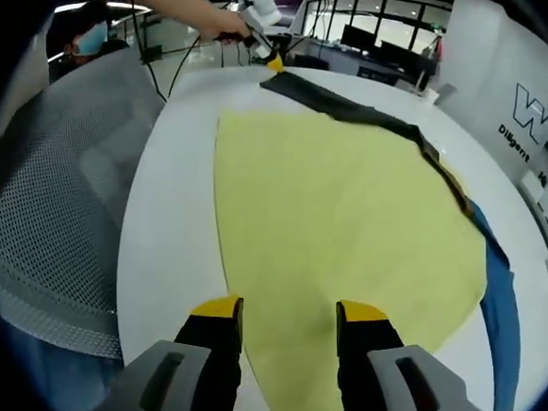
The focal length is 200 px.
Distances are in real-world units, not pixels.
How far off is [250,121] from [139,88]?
0.230 metres

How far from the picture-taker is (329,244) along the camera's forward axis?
0.159 m

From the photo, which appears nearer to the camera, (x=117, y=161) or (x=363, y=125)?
(x=117, y=161)

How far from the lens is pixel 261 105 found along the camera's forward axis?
32.4cm

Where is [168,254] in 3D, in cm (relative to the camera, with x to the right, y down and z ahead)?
(-8.6, 3.9, 14.3)

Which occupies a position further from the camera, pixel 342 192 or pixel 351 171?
pixel 351 171

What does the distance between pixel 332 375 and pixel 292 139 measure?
10.12 inches

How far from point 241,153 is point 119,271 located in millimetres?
181

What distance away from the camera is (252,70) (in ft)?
1.676

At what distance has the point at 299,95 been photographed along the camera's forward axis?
35.7 centimetres

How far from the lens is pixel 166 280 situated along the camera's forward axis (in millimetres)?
129

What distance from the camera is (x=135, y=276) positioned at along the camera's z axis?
0.127 m

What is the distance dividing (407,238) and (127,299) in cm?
26.0

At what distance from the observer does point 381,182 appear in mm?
217

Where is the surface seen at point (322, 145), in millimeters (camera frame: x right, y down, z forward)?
(63, -80, 251)

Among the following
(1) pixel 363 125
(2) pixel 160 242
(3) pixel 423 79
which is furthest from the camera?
(3) pixel 423 79

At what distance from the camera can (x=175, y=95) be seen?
0.358m

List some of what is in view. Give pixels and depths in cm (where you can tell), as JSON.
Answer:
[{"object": "template", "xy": [340, 210], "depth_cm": 18.3}, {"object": "garment", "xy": [350, 106], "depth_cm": 33.6}, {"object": "blue fabric", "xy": [506, 321]}]
